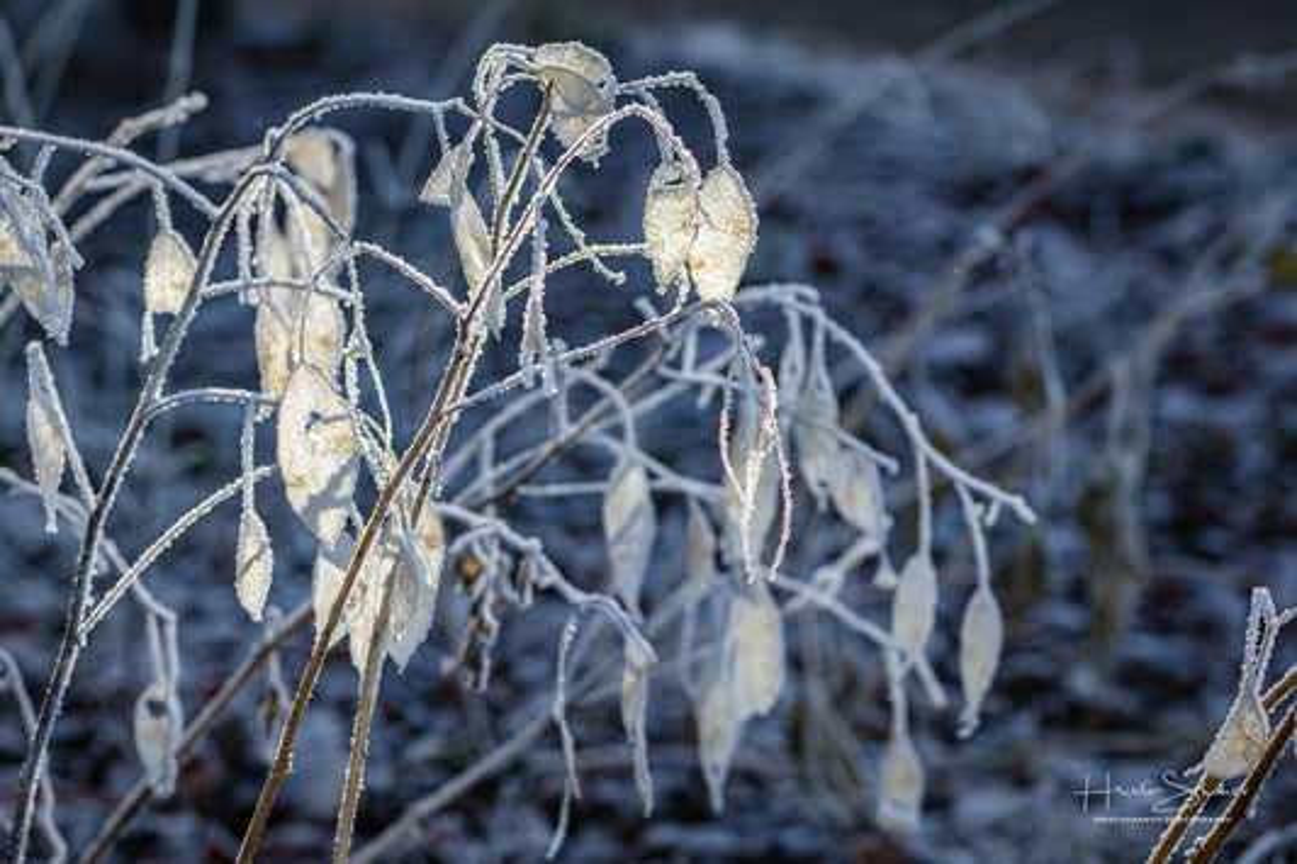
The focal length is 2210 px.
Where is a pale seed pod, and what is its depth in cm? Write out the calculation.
Pixel: (45, 432)
Endpoints: (37, 344), (54, 531)
Size in pixels = √((54 - 37)² + (531 - 344)²) = 188 px
True size ≈ 4.8 cm
Distance from the camera = focal length · true size / size in pixels = 2210 · 4.8 / 188 = 56.4 cm
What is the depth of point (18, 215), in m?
0.529
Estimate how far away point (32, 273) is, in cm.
53.7
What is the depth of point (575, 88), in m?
0.522
